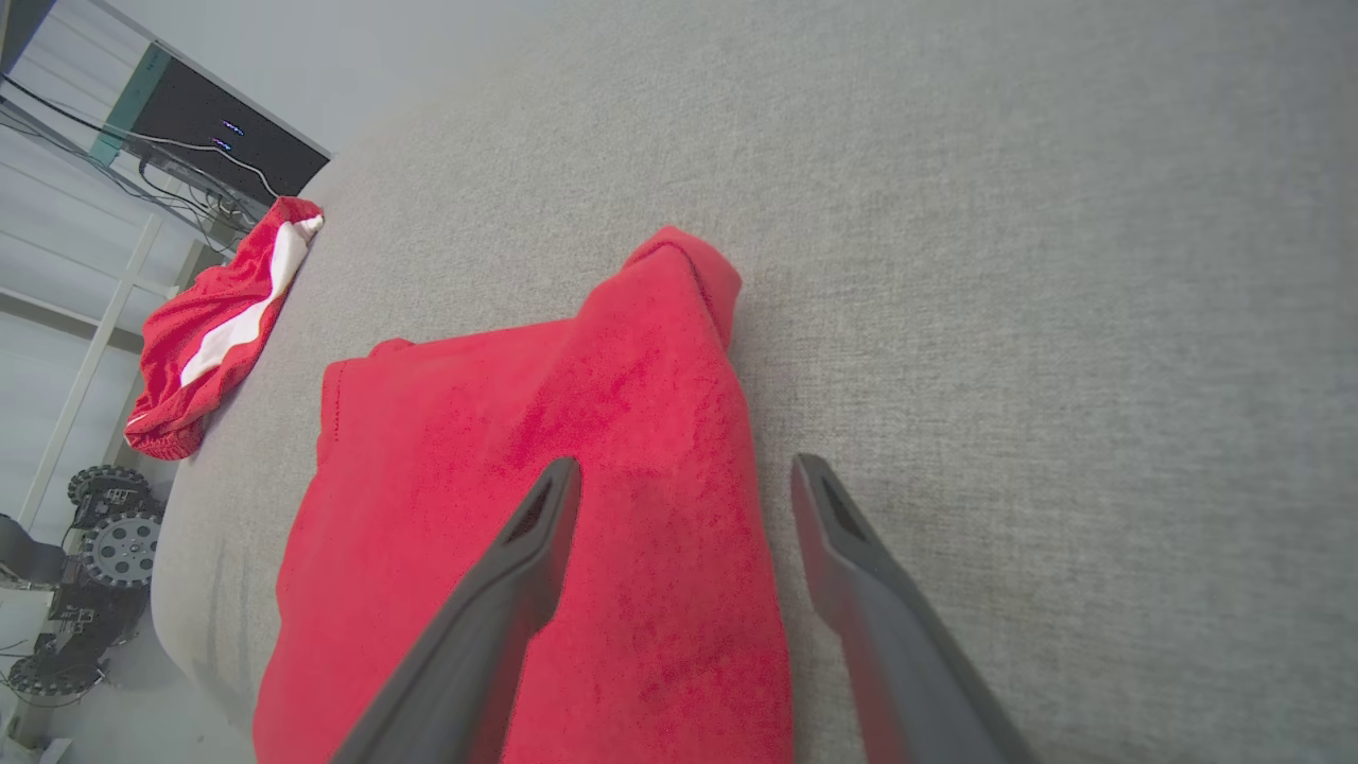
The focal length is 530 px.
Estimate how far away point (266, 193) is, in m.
1.255
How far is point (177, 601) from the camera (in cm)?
36.6
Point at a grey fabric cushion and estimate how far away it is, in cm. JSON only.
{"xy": [1021, 192], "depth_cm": 12.8}
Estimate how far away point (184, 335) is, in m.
0.422
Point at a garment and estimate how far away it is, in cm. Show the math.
Location: (205, 330)
Edge pixels: (130, 444), (298, 199)
Span in the image = sqrt((298 - 130)^2 + (444 - 199)^2) = 297 px
Physical span: about 23.8 cm
Depth = focal length * physical span / span in the image = 530 * 23.8 / 297 = 42.5 cm
